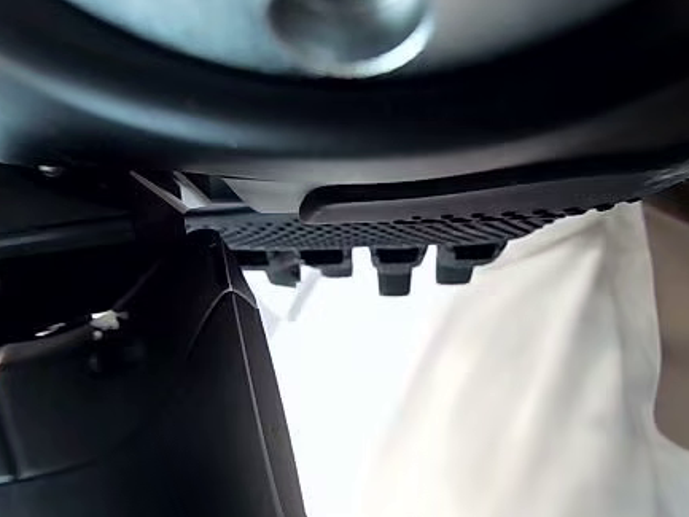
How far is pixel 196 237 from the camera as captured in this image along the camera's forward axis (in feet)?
0.23

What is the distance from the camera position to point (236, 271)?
0.07m

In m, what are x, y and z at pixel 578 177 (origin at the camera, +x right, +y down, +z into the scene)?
(0.030, -0.010, 0.065)

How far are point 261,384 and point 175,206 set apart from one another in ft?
0.10

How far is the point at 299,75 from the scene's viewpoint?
5.3cm

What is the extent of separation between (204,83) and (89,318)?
0.03m

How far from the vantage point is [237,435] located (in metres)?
0.07

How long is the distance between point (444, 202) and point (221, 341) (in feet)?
0.12

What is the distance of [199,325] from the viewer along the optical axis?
0.204 ft

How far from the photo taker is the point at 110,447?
52 millimetres

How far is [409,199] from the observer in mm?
69

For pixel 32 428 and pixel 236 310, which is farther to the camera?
pixel 236 310

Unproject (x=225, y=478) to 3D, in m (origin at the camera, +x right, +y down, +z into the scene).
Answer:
(-0.016, 0.029, 0.061)

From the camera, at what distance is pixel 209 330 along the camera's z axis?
6.4 cm

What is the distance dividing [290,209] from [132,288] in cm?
2.7

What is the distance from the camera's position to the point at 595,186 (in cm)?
6.8

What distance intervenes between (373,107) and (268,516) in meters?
0.06

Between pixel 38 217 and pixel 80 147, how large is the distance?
0.40 inches

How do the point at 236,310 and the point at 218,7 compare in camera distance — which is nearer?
the point at 218,7

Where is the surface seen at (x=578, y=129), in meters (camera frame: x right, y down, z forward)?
(0.026, -0.014, 0.058)
